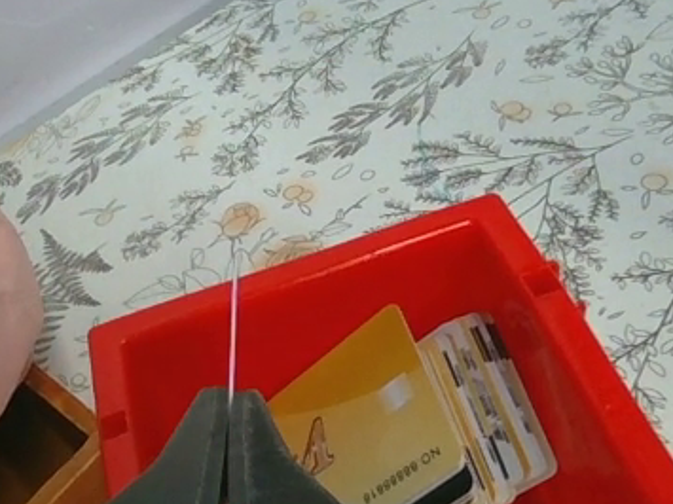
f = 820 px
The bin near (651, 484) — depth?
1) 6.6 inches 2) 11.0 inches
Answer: 1)
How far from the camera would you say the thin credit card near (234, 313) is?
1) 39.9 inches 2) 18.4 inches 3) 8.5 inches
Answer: 3)
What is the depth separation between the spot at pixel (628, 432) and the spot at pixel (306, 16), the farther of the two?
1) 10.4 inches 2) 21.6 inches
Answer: 1)
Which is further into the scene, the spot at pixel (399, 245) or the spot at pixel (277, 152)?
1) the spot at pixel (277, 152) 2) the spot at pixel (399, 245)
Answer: 1)
